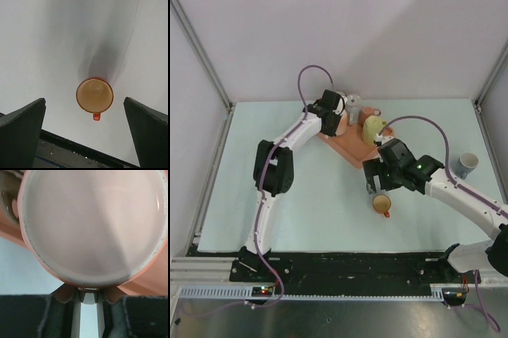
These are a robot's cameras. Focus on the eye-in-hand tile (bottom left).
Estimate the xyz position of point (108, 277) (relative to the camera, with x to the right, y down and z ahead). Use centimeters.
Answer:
(1.4, 1.3, 7.6)

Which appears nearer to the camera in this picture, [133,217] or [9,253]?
[133,217]

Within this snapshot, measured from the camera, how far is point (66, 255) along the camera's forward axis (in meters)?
0.075

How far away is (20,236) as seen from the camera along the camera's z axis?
0.581 ft

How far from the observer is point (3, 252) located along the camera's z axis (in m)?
0.219

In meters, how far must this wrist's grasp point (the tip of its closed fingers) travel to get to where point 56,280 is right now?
0.083

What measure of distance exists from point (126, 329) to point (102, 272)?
4.4cm

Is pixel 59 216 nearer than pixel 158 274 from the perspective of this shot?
Yes

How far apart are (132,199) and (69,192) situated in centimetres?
3.3

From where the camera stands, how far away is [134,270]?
75 mm

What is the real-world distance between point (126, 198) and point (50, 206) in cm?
4.0

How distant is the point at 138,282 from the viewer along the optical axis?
0.175 meters

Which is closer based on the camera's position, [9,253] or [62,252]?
[62,252]

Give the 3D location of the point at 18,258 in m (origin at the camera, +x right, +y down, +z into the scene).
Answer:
(-0.102, 0.007, 0.217)

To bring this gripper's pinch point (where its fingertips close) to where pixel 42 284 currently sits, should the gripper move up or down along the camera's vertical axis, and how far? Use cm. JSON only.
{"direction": "down", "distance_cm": 2.9}

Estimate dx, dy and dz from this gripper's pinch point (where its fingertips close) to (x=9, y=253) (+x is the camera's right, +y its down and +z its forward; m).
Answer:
(-0.123, -0.019, 0.069)

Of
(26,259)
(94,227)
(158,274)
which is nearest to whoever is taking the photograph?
(94,227)

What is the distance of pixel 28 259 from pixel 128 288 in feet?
0.498

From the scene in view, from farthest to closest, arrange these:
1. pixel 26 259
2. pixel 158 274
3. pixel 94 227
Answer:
pixel 26 259 > pixel 158 274 > pixel 94 227

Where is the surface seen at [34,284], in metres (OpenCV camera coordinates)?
(-0.080, 0.049, 0.224)

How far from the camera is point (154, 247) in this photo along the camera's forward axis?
0.244ft

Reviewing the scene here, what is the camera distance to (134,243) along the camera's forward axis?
0.244 feet

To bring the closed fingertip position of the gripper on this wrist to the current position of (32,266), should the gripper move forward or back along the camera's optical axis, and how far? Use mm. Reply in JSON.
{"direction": "forward", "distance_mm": 67}

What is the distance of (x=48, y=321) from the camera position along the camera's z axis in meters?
0.040

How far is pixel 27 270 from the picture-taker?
0.720ft
